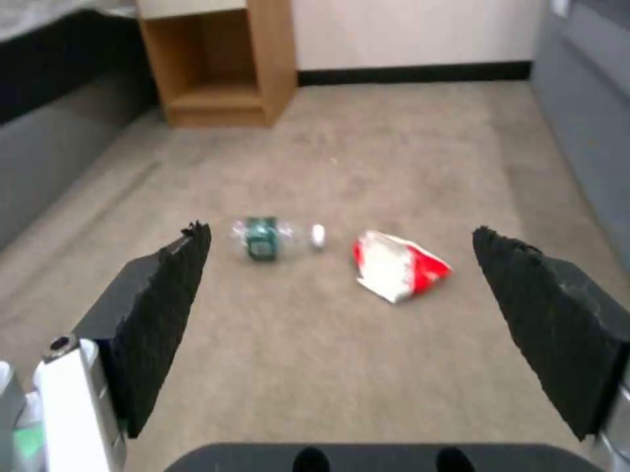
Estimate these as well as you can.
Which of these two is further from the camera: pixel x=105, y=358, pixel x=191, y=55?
The farther one is pixel x=191, y=55.
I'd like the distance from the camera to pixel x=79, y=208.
Roughly 85.6 cm.
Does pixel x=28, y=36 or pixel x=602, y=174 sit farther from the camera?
Probably pixel x=28, y=36.
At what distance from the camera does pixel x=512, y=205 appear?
I'd say 65.4 cm.
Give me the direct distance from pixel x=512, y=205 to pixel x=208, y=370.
Roughly 62.8 cm.
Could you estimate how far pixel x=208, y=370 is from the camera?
Pixel x=208, y=370 sits about 48.3 cm away.
